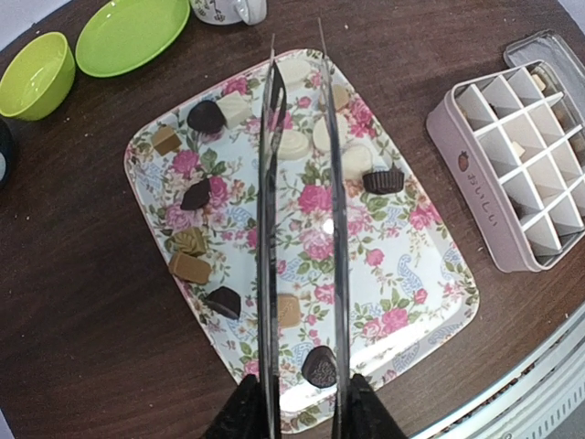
Of the rectangular floral-print tray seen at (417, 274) and the pale pink partitioned box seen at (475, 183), the fingertips are closer to the rectangular floral-print tray.
Relative to the jaws, the side-to-side position of the chocolate is 6.4 centimetres to the right.
Looking down the gripper's axis, the fingertips are behind the chocolate by 17.2 centimetres.
